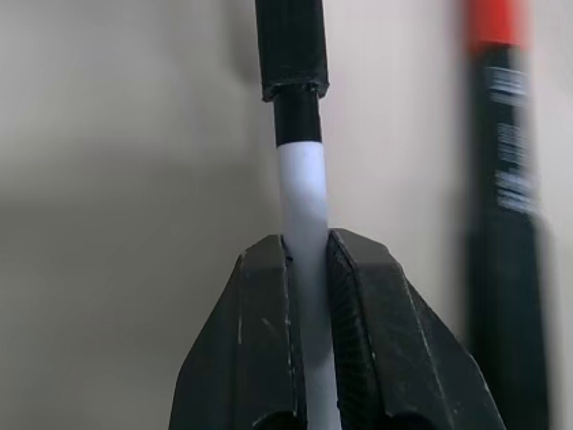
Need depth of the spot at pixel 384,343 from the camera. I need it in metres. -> 0.07 m
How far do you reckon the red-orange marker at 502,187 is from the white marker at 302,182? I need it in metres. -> 0.05 m
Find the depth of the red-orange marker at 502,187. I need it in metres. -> 0.12 m
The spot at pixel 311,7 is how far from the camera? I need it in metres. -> 0.10 m
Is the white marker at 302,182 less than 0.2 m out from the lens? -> yep
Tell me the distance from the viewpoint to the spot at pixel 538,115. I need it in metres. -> 0.13 m
